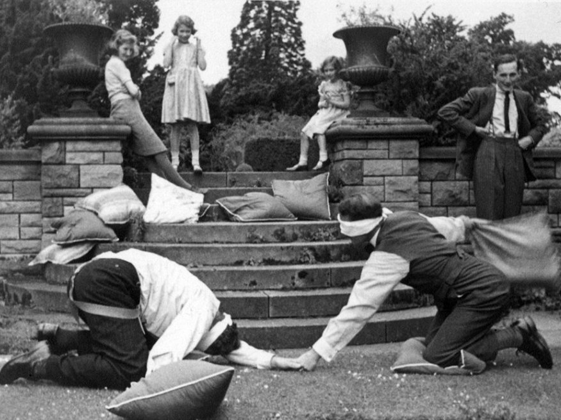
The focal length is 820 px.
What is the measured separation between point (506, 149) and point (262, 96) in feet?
41.9

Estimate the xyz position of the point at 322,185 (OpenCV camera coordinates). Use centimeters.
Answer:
(45, -26, 882)

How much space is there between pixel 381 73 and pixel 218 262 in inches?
116

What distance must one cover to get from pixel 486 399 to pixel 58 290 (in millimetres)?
4236

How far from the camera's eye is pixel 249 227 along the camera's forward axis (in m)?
7.72

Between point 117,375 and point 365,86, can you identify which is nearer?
point 117,375

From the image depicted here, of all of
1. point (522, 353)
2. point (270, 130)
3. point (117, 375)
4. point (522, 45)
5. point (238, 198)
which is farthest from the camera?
point (522, 45)

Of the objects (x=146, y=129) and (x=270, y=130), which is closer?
(x=146, y=129)

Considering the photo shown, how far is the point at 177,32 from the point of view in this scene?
32.2 feet

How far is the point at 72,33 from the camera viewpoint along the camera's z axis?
8670 mm

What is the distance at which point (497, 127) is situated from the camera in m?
7.94

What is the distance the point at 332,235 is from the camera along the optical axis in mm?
7944

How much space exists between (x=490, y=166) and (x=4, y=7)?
14.3m

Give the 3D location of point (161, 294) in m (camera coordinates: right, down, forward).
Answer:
(-0.68, 0.48, 4.72)

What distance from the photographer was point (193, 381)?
13.3ft

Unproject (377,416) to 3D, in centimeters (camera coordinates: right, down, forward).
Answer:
(50, 105, 419)

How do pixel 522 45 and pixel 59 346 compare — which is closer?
pixel 59 346

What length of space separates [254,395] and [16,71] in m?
15.7

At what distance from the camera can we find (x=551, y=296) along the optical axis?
27.6 ft

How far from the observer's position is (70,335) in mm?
4945

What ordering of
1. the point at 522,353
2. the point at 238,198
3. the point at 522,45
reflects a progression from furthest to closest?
the point at 522,45
the point at 238,198
the point at 522,353

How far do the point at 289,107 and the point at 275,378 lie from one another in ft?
49.6

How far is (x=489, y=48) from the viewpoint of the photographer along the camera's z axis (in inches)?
689
